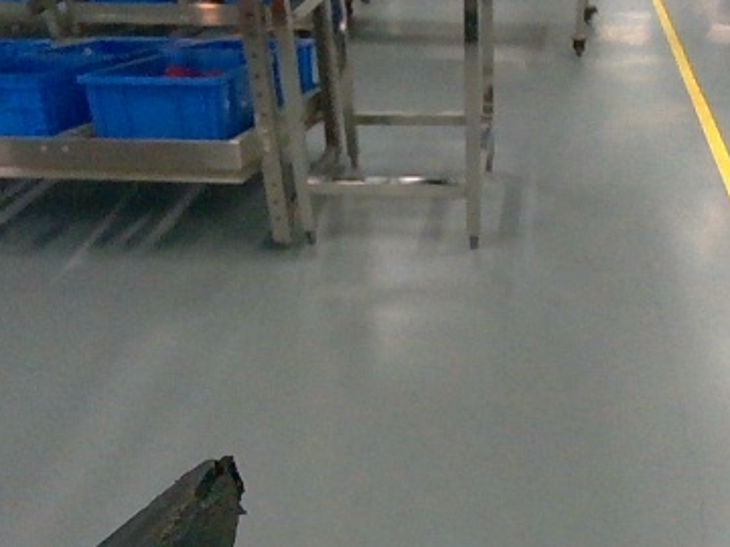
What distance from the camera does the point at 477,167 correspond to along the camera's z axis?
214.1 centimetres

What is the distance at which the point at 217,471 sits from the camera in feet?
0.312

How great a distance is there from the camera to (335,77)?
105.67 inches

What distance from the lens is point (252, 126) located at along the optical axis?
7.472ft

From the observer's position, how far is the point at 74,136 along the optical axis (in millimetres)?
2180

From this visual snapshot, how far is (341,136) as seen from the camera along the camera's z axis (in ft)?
9.190

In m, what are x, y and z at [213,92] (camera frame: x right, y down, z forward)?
(-0.355, -0.434, 2.041)

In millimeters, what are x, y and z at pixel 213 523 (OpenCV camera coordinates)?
(-16, 28, 92)

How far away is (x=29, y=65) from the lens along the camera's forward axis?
2577 millimetres

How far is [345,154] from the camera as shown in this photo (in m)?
2.848

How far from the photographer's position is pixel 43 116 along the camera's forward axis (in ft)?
7.241
